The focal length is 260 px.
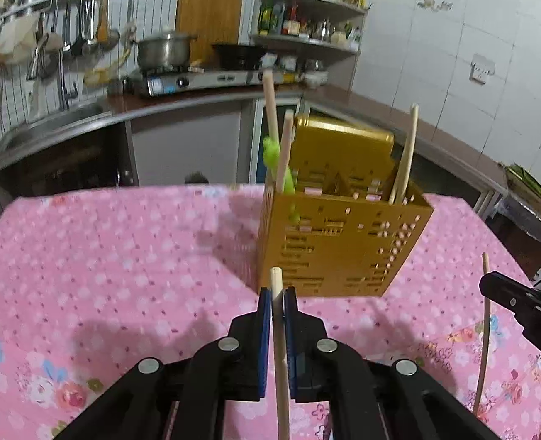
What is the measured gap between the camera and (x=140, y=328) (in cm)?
20.7

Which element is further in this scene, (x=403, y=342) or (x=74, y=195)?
(x=74, y=195)

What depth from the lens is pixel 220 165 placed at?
49.73 inches

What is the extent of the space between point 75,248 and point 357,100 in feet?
4.859

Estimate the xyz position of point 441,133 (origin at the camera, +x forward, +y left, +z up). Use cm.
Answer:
(114.5, -95.2, 50.2)

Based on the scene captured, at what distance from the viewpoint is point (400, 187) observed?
0.247 metres

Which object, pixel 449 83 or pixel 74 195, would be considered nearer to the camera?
pixel 74 195

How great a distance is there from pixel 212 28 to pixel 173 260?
1531mm

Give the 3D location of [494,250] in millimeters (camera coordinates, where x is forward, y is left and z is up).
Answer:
(385, -473, -56)

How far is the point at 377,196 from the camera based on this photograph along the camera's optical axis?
0.279 meters

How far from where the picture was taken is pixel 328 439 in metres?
0.148

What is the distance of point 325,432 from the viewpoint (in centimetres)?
15.4

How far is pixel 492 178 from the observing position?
0.736 meters

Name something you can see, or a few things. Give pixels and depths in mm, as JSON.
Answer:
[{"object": "green utensil", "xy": [271, 153], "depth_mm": 172}, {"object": "wooden chopstick", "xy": [281, 383], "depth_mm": 99}, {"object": "yellow perforated utensil holder", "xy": [339, 238], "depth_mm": 216}, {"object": "pink floral tablecloth", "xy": [111, 259], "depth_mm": 265}]

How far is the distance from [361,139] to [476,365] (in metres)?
0.306

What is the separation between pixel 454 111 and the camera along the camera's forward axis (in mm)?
1131

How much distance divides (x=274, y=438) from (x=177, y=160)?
1.095 m

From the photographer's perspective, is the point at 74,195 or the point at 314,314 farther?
the point at 74,195
